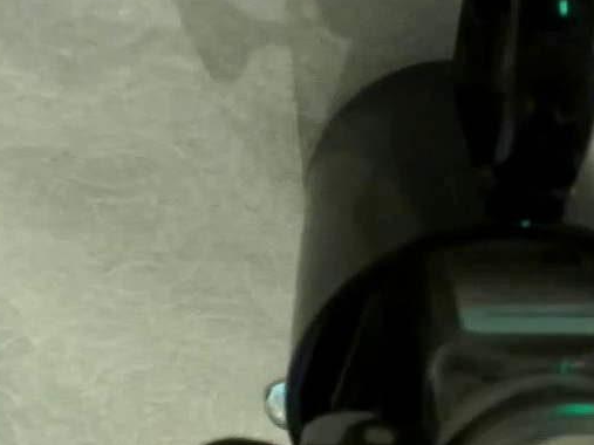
- How far is the spot at (176,367) from where the picture was taken? (in mm)
= 275
- Depth of the spot at (33,75) from the viewer? (in mm)
= 233
- Please tell me the depth of the spot at (268,423) as seen from the camera. (in mm)
= 285
- how far apart the spot at (176,367) and the spot at (33,75)
(in mm)
= 98
- Depth reading at the spot at (559,196)? (in mm)
= 155
- How far is the spot at (359,433) from me, looking through this camera? (in mm)
= 123
- what depth is the spot at (157,143) at
(in mm)
= 241
